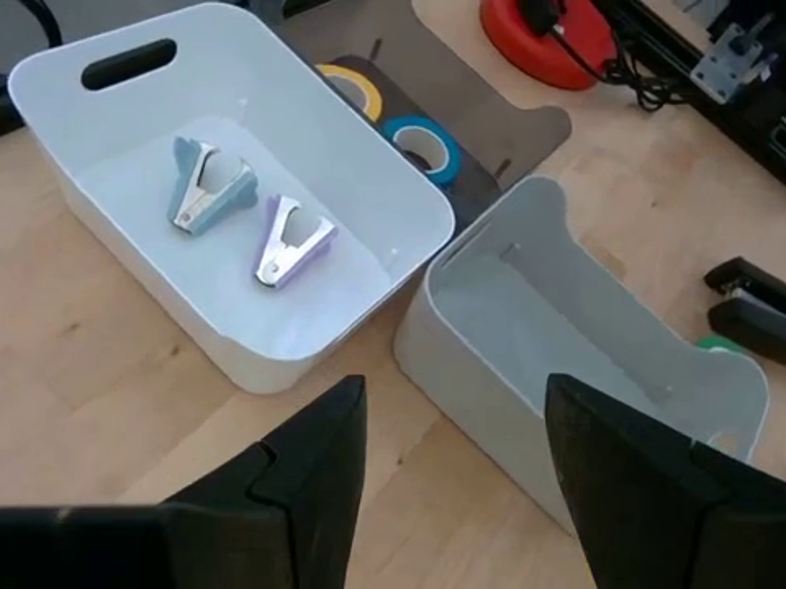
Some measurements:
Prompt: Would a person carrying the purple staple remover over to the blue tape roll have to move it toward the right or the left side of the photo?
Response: Right

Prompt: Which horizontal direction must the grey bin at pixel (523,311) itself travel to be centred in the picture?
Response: Left

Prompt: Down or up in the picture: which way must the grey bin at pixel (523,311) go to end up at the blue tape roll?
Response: Up

